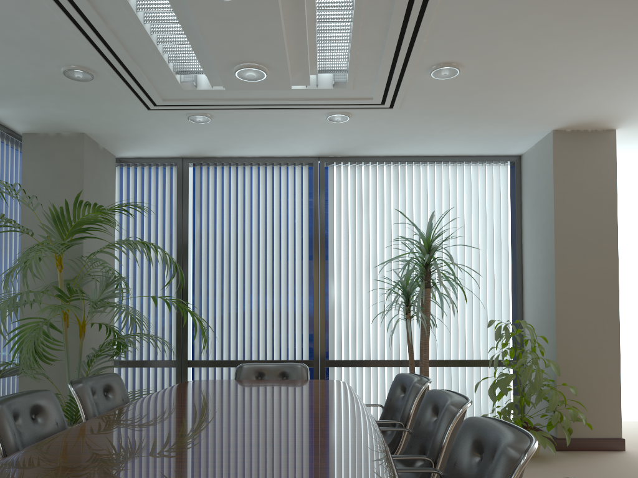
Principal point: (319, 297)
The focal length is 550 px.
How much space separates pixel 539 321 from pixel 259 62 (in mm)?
3787

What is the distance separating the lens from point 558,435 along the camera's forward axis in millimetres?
5154

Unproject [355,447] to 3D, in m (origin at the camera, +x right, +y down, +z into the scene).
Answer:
(0.15, 0.60, 2.22)

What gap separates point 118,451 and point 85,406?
1.53m

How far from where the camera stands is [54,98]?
444 cm

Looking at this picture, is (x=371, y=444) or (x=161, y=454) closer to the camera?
(x=161, y=454)

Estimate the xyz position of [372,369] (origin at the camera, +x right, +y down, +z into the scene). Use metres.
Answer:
(0.60, 0.81, 6.16)

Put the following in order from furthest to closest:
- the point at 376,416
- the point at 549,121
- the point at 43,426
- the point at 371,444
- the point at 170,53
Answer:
1. the point at 376,416
2. the point at 549,121
3. the point at 170,53
4. the point at 43,426
5. the point at 371,444

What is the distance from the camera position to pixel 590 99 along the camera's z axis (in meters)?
4.49

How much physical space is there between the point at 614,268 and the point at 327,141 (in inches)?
119

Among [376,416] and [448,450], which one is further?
[376,416]

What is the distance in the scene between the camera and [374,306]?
6.16 metres

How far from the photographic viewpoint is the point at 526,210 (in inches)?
233

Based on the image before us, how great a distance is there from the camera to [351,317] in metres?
6.18

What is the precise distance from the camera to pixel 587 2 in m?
3.09

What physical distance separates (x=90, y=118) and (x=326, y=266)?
2800 millimetres

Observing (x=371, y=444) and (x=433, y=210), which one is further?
(x=433, y=210)

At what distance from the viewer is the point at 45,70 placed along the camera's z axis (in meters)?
3.94

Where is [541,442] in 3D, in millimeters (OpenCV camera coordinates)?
(1866, 1218, 4615)

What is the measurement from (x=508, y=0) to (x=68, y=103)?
11.4 ft

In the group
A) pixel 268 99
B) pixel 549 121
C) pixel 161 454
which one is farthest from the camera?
pixel 549 121

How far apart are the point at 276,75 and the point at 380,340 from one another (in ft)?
11.0

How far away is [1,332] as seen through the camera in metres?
3.69
